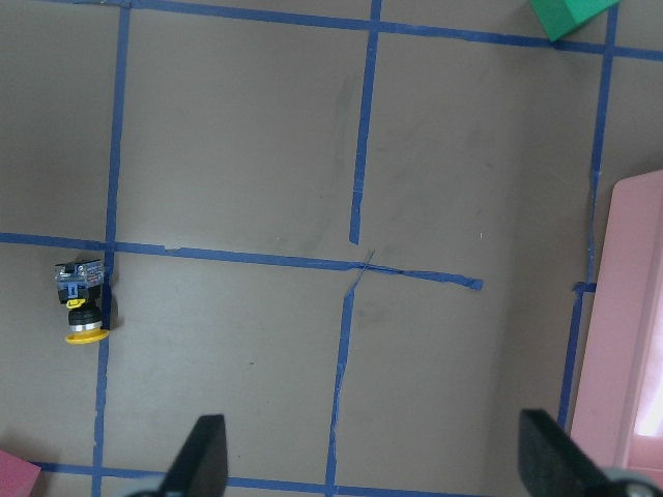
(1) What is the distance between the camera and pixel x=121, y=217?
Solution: 48.1 cm
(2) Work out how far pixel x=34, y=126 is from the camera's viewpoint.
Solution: 47.4 cm
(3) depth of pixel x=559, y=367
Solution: 49.8 cm
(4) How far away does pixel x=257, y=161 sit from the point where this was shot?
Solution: 47.9 cm
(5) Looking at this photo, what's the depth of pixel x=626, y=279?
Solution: 44.3 cm
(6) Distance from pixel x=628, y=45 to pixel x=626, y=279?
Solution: 23.5 cm
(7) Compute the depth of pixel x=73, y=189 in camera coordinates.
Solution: 47.9 cm
